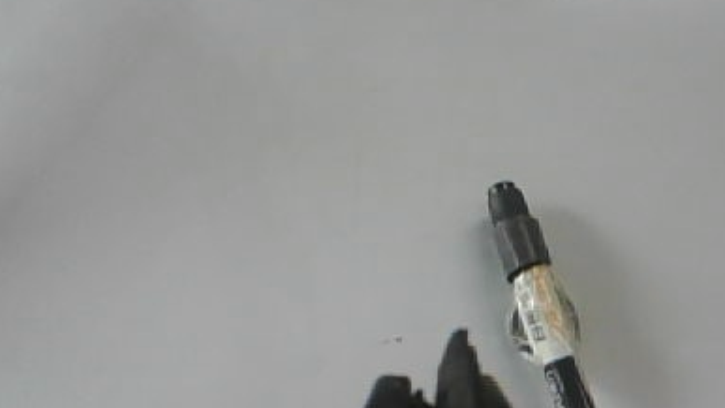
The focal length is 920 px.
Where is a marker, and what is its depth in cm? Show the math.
Position in the image: (543, 311)
Opposite edges: (532, 353), (577, 341)
Span in the image = sqrt((577 - 532)^2 + (353 - 341)^2) = 47 px
Physical span ≈ 1.9 cm
Depth = focal length * physical span / span in the image = 920 * 1.9 / 47 = 37.2 cm
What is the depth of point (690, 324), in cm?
39.3
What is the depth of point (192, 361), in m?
0.393
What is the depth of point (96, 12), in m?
0.443
